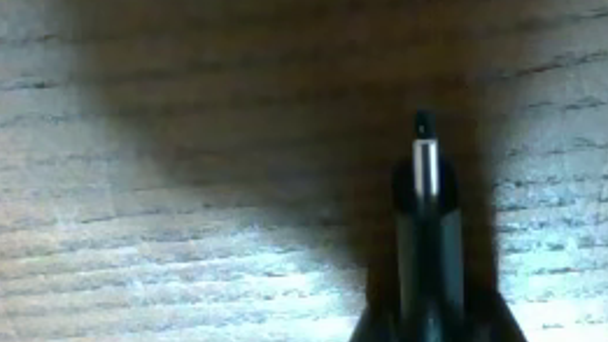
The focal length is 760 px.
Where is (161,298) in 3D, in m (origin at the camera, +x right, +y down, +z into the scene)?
(-0.017, 0.015, 0.097)

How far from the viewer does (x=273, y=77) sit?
0.249ft

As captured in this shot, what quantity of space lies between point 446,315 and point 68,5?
0.052 m

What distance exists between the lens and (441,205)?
0.083 metres

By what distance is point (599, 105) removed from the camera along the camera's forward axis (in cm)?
7.5

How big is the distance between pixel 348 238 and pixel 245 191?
0.013 meters

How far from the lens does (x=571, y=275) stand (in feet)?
0.297

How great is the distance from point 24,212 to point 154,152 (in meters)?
0.018

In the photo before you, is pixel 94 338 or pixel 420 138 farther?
pixel 94 338

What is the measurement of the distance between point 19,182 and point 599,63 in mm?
63

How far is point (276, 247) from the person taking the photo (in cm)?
9.1

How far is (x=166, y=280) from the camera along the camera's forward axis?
0.312ft

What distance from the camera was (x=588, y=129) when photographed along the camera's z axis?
7.7 cm

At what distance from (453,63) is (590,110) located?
16 mm

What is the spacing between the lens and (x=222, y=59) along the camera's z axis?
0.246ft

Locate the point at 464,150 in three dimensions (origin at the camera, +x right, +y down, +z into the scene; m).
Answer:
(0.017, -0.002, 0.080)

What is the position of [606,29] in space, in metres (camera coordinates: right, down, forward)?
(0.029, -0.014, 0.069)

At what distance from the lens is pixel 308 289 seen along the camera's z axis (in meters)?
0.095

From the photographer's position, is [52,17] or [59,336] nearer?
[52,17]
